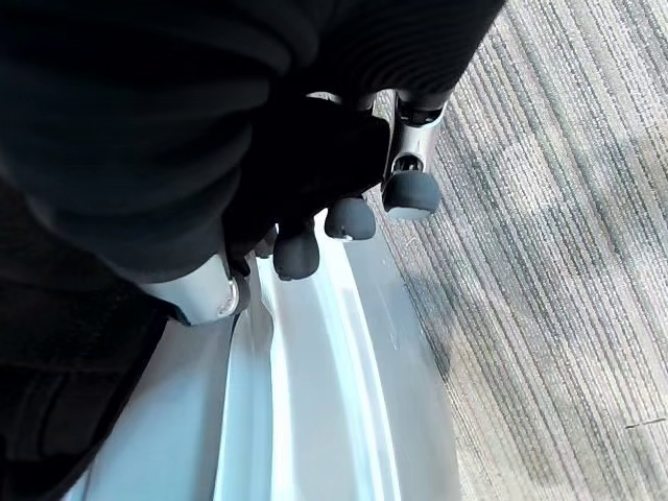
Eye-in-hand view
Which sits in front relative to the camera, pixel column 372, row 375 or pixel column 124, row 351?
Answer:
pixel column 124, row 351
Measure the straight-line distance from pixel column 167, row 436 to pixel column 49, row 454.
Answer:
3cm
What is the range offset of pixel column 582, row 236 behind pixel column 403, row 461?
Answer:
14cm
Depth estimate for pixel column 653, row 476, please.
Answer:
33cm
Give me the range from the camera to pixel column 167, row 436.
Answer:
11cm
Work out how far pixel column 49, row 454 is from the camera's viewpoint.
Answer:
9cm
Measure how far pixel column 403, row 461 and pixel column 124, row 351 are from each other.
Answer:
15cm
